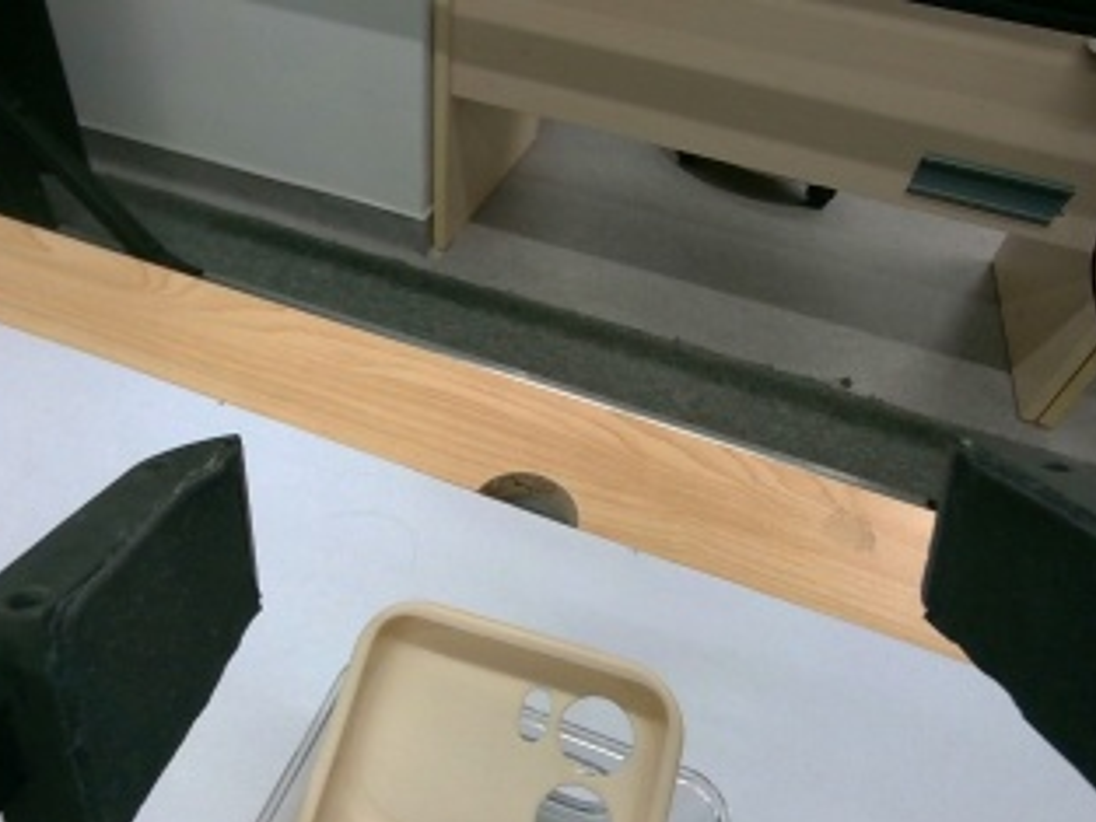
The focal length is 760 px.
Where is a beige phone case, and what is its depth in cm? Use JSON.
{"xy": [432, 774], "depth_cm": 18.1}
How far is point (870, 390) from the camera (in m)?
1.399
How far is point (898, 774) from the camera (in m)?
0.258
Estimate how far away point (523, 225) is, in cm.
168.9
